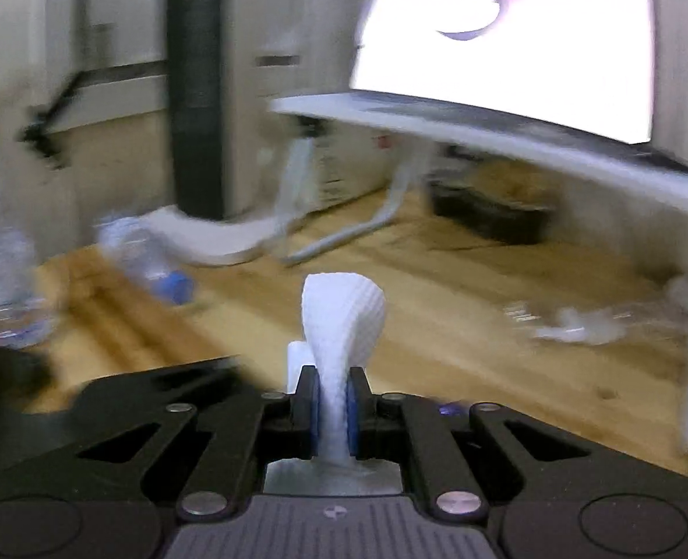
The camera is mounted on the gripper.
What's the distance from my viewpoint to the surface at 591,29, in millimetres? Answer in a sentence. It's roughly 249 millimetres from the lens.
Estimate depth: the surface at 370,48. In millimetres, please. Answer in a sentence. The camera is 324 millimetres from the surface at 370,48.
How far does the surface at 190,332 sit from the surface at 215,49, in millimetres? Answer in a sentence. I'd say 336 millimetres.
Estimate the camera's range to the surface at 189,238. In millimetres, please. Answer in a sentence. It's about 540 millimetres away.
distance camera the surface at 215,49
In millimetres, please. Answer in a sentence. It's 456 millimetres away.
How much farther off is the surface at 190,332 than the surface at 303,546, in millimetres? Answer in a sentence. The surface at 190,332 sits 350 millimetres further back.
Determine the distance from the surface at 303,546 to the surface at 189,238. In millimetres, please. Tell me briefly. Looks like 536 millimetres.
